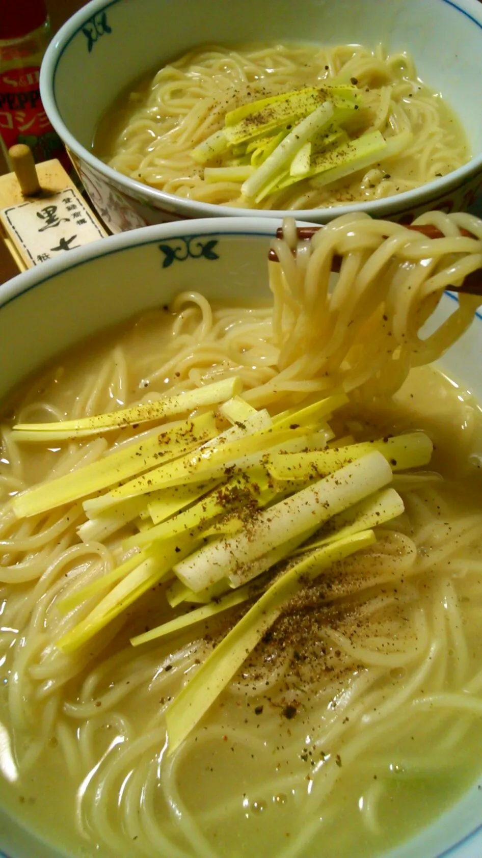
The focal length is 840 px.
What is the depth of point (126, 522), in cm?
20.6
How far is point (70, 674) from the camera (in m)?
0.20
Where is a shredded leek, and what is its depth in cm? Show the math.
Location: (137, 412)
Edges: (19, 439), (242, 388)
Span in pixels = √((242 - 19)² + (439 - 388)²) = 229 px
Actual span ≈ 6.0 cm
Depth = focal length × actual span / span in pixels = 840 × 6.0 / 229 = 22.0 cm
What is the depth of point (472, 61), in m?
0.32
